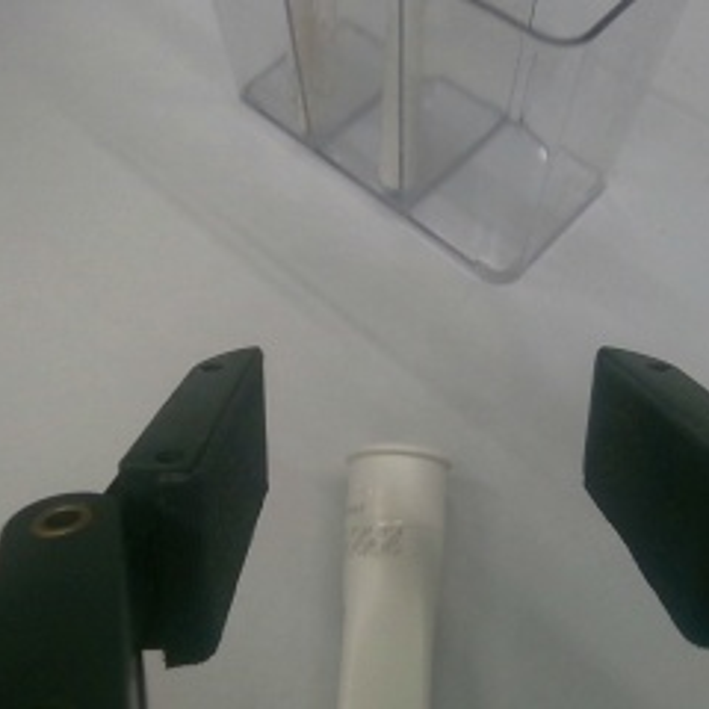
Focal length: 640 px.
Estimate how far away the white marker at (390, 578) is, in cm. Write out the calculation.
Physical size ≈ 2.1 cm
Opposite edges: (343, 575), (437, 582)
Apparent size = √((437 − 343)² + (582 − 575)²) = 94 px
Distance from the camera = focal length × physical size / apparent size = 640 × 2.1 / 94 = 14.3 cm
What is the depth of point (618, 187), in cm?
21.3
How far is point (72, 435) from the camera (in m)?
0.18
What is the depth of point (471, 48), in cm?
13.6
